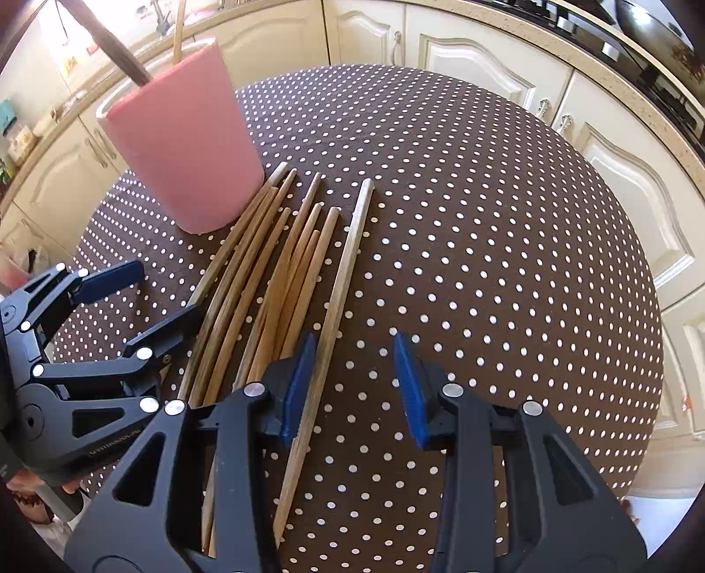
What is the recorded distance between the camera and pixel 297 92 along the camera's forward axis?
24.0 cm

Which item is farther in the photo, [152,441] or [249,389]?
[249,389]

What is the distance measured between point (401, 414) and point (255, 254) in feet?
0.38

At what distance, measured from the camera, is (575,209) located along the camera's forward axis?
0.16m

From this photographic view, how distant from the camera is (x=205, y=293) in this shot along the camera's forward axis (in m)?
0.14

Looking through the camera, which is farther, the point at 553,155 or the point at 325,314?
the point at 553,155

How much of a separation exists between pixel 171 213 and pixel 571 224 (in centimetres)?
27.8

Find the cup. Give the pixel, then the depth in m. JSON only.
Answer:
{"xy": [180, 146], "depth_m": 0.096}

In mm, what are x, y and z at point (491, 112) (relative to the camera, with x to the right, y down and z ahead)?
(138, -159, 211)

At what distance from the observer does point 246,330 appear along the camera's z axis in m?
0.13

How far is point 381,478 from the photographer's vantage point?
9.8cm

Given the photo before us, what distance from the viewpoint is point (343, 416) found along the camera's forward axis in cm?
11.2

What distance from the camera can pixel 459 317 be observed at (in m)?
0.13

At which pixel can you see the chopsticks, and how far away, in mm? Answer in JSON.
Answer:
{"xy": [282, 264], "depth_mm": 145}

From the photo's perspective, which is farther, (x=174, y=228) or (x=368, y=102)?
(x=368, y=102)

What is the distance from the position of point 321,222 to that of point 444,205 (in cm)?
7.7

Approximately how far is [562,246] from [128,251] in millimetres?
327

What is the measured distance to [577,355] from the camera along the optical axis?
0.11 meters

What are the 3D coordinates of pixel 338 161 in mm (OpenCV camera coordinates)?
(-11, -79, 183)
